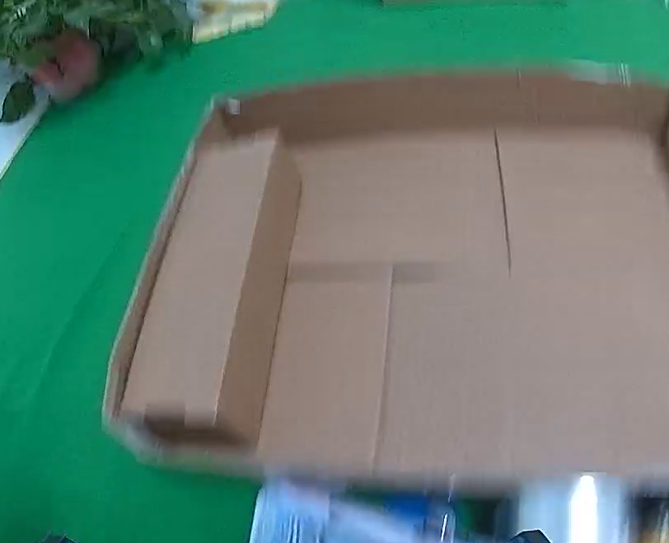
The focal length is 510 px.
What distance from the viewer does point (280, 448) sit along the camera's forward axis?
0.391m

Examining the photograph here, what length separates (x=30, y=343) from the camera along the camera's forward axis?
0.558m

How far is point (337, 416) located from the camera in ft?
1.303

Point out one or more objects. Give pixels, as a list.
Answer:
- long brown carton (207, 278)

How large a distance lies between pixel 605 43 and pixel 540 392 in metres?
0.527

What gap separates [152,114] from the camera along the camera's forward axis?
0.754 m

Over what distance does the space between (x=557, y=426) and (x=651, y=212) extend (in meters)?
0.244

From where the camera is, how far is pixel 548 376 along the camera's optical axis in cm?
37.2

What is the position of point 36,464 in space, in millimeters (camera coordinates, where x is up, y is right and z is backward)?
(-200, -328, -456)

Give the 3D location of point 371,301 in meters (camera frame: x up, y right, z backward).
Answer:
(-0.026, 0.033, -0.450)

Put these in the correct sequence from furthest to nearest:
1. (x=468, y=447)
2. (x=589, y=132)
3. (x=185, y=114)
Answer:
(x=185, y=114) > (x=589, y=132) > (x=468, y=447)

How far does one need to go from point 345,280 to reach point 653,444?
305 millimetres

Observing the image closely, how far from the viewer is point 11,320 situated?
1.950 ft

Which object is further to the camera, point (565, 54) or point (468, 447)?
point (565, 54)

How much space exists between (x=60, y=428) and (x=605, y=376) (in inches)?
21.21

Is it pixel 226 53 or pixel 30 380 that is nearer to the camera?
pixel 30 380

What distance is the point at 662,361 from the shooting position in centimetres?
35.3

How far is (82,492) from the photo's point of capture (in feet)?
1.390
